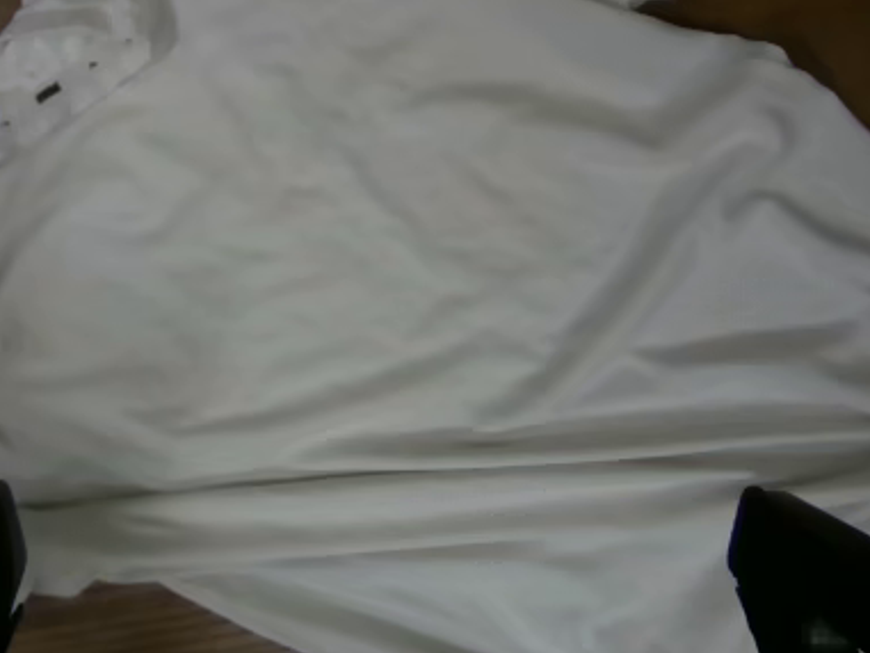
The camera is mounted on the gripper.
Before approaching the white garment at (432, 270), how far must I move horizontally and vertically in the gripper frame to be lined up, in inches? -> 1 inch to the right, 3 inches down
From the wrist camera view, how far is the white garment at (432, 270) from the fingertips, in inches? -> 10 inches
